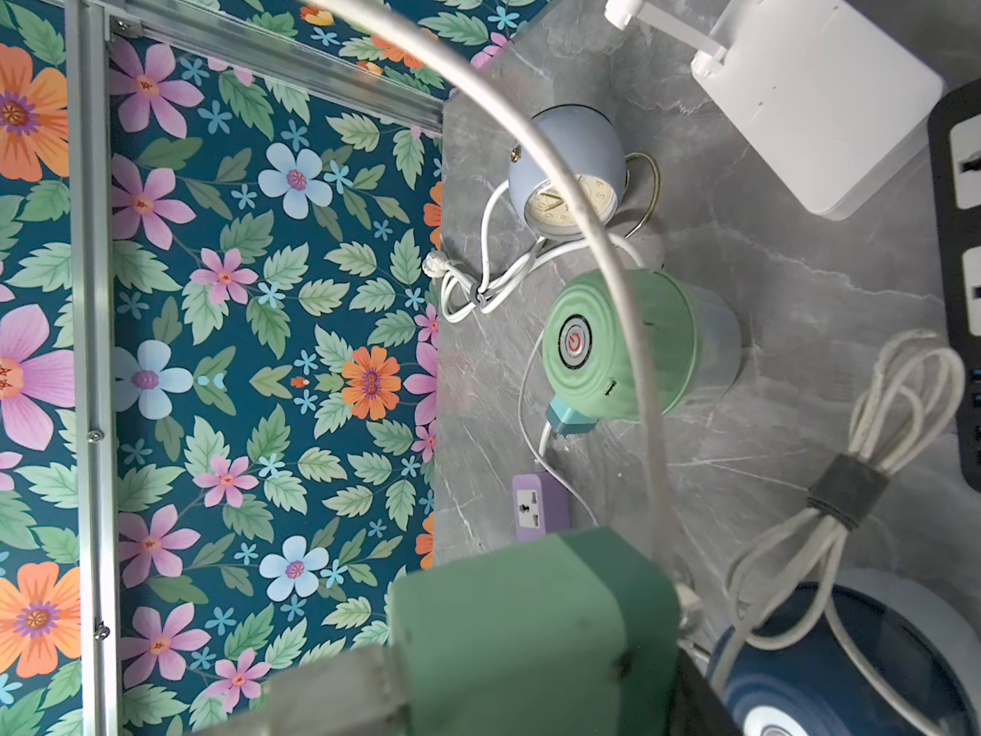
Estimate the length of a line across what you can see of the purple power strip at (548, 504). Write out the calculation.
Physical span ≈ 5.4 cm
Opposite edges: (514, 507), (569, 503)
Span in pixels = √((569 - 514)² + (507 - 503)²) = 55 px
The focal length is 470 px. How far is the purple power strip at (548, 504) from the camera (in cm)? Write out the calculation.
Distance from the camera = focal length · physical span / span in pixels = 470 · 5.4 / 55 = 46.1 cm
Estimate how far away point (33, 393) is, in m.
0.503
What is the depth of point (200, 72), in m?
0.561
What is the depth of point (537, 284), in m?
0.486
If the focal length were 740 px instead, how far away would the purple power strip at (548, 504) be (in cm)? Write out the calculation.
Distance from the camera = focal length · physical span / span in pixels = 740 · 5.4 / 55 = 72.7 cm
